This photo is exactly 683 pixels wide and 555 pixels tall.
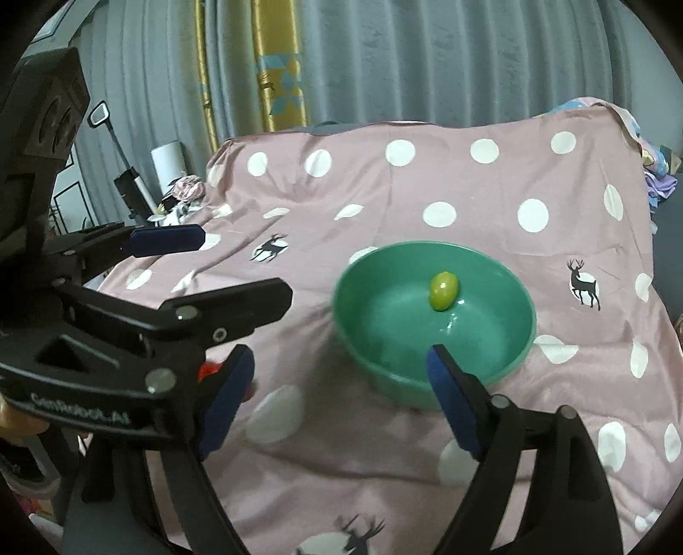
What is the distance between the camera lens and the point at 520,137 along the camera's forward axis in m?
0.41

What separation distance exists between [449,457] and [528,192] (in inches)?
19.24

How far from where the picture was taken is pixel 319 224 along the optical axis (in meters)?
0.55

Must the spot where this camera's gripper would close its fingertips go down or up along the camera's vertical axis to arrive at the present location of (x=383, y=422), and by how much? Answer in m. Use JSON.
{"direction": "down", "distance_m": 0.095}

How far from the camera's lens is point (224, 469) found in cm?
15.7

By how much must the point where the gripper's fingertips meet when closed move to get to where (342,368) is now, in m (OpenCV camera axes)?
(-0.002, 0.054, 0.129)

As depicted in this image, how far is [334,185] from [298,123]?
581mm

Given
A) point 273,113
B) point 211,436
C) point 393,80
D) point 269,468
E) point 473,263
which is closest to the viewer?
point 211,436

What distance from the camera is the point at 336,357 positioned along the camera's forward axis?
26.0 centimetres

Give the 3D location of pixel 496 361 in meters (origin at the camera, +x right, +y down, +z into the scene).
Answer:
(0.163, 0.088, 0.236)

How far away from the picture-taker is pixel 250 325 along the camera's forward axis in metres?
0.08

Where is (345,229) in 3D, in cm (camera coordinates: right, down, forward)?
(0.5, -9.8, 50.9)

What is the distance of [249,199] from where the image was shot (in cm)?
68.0

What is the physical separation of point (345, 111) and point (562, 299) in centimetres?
93.9

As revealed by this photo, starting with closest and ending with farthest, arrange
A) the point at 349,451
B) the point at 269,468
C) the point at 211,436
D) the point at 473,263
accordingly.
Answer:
the point at 211,436 < the point at 269,468 < the point at 349,451 < the point at 473,263

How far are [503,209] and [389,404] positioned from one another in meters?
0.43

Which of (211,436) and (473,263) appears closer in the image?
(211,436)

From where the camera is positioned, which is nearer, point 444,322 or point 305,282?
point 444,322

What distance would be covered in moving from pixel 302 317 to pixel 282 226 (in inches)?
12.54

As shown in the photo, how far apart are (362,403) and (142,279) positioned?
521mm

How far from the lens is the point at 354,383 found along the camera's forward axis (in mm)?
250

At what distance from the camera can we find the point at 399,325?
0.31 m

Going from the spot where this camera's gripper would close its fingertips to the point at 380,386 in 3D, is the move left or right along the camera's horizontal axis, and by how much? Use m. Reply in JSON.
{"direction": "right", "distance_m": 0.029}

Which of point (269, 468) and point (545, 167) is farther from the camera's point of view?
point (545, 167)

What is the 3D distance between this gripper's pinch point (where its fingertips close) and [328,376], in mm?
130

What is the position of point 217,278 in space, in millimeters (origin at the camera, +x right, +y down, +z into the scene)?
(-199, -1, 383)

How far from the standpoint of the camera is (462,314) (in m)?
0.30
